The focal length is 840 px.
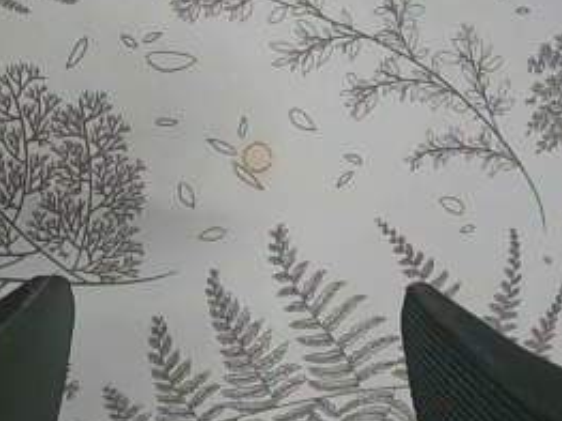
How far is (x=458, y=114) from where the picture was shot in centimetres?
22.0

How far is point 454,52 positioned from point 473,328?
111mm

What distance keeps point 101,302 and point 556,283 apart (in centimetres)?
13.4

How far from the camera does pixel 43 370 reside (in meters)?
0.13

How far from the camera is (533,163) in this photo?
0.23 metres

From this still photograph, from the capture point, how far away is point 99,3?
0.18 m

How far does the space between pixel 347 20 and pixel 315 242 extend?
0.06m

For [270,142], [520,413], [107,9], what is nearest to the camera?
[520,413]

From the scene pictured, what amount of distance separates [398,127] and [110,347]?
0.09m

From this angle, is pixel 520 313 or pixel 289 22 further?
pixel 520 313

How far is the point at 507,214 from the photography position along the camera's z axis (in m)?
0.23

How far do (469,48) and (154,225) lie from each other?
0.300 feet

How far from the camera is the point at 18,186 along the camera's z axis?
0.18 meters

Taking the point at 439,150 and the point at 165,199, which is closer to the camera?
the point at 165,199

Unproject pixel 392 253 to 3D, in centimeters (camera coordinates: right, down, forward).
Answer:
(2.9, 1.1, 22.4)

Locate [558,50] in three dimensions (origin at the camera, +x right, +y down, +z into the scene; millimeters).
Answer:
(74, -43, 226)

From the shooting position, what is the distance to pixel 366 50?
0.20m

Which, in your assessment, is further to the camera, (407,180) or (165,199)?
(407,180)

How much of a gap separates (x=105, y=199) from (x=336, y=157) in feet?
0.19

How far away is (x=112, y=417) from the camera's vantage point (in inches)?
8.14

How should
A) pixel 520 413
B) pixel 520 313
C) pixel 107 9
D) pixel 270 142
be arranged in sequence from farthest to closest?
pixel 520 313 → pixel 270 142 → pixel 107 9 → pixel 520 413

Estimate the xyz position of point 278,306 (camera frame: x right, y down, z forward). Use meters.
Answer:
(-0.001, 0.025, 0.216)

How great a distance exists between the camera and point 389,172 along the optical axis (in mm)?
217
